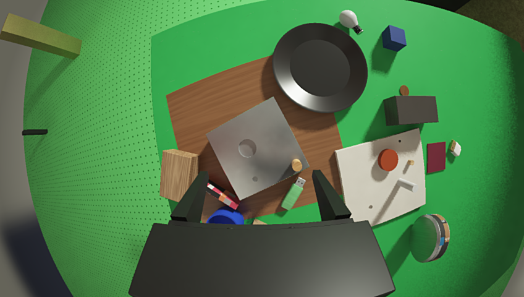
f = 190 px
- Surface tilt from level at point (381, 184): 0°
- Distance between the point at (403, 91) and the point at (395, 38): 0.088m
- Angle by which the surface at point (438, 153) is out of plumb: 90°
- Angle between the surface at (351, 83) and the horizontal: 25°
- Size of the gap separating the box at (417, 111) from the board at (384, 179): 0.007m
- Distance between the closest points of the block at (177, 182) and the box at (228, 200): 0.010m
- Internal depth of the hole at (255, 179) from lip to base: 0.003m
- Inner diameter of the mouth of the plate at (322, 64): 0.142m
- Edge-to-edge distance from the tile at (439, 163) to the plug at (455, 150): 0.009m
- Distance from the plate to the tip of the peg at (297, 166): 0.025m
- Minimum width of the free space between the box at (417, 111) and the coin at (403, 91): 0.004m
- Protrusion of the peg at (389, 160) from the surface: 0.011m
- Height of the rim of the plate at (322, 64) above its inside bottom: 0.012m
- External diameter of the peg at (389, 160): 0.033m
